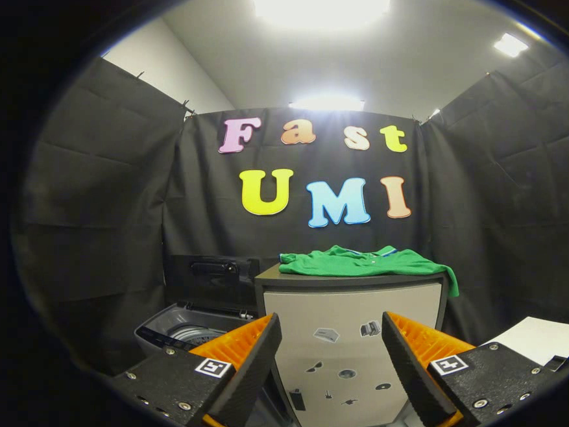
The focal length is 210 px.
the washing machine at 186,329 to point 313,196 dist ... 3.3 feet
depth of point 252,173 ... 4.2 feet
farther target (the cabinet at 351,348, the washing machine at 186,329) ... the washing machine
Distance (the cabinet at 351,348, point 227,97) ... 10.7 feet
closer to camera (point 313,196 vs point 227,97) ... point 313,196
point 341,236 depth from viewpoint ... 3.7 feet
